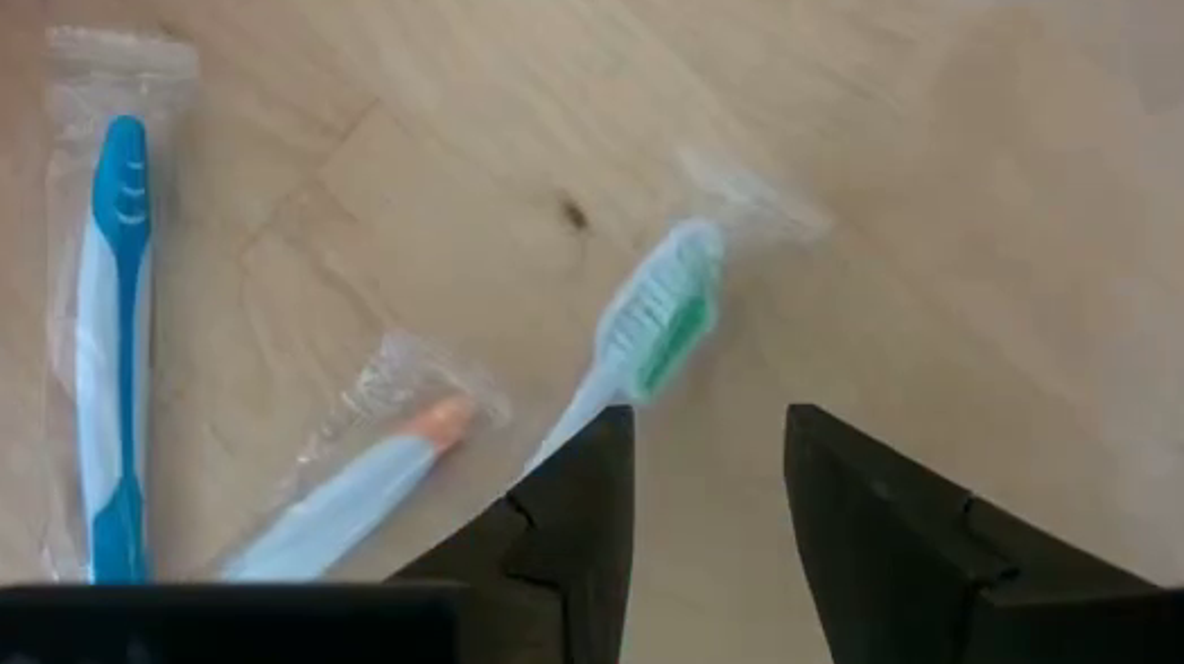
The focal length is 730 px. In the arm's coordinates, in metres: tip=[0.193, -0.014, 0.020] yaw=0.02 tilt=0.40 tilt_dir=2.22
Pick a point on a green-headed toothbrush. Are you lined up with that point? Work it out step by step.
Green-headed toothbrush: pixel (645, 339)
Going straight down, the gripper lands at: (726, 403)
Gap right in the image ~ -0.014 m
Gap up in the image ~ 0.011 m
Image right, in the arm's axes = (cos(yaw), sin(yaw)) = (cos(0.02), sin(0.02)) = (1.000, 0.020)
Image up, in the arm's axes = (-sin(yaw), cos(yaw)) = (-0.020, 1.000)
Move = gap right * image right + gap up * image up = -0.014 * (1.000, 0.020) + 0.011 * (-0.020, 1.000) = (-0.014, 0.011) m
New position = tip + move = (0.193, -0.014) + (-0.014, 0.011) = (0.179, -0.003) m
Length of the move = sqrt((-0.014)**2 + 0.011**2) = 0.018 m
Lined up (within 0.02 m)? 0.018 < 0.02, so yes
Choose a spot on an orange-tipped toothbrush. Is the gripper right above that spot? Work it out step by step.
Orange-tipped toothbrush: pixel (362, 488)
Going straight down, the gripper lands at: (726, 403)
Gap right in the image ~ -0.072 m
Gap up in the image ~ -0.020 m
Image right, in the arm's axes = (cos(yaw), sin(yaw)) = (cos(0.02), sin(0.02)) = (1.000, 0.020)
Image up, in the arm's axes = (-sin(yaw), cos(yaw)) = (-0.020, 1.000)
Move = gap right * image right + gap up * image up = -0.072 * (1.000, 0.020) + (-0.020) * (-0.020, 1.000) = (-0.072, -0.021) m
New position = tip + move = (0.193, -0.014) + (-0.072, -0.021) = (0.121, -0.035) m
Length of the move = sqrt((-0.072)**2 + (-0.021)**2) = 0.075 m
Lined up (within 0.02 m)? 0.075 >= 0.02, so no
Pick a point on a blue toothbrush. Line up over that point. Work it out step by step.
Blue toothbrush: pixel (114, 351)
Going straight down, the gripper lands at: (726, 403)
Gap right in the image ~ -0.126 m
Gap up in the image ~ 0.008 m
Image right, in the arm's axes = (cos(yaw), sin(yaw)) = (cos(0.02), sin(0.02)) = (1.000, 0.020)
Image up, in the arm's axes = (-sin(yaw), cos(yaw)) = (-0.020, 1.000)
Move = gap right * image right + gap up * image up = -0.126 * (1.000, 0.020) + 0.008 * (-0.020, 1.000) = (-0.126, 0.005) m
New position = tip + move = (0.193, -0.014) + (-0.126, 0.005) = (0.067, -0.009) m
Length of the move = sqrt((-0.126)**2 + 0.005**2) = 0.126 m
Lined up before moving (within 0.02 m)? 0.126 >= 0.02, so no
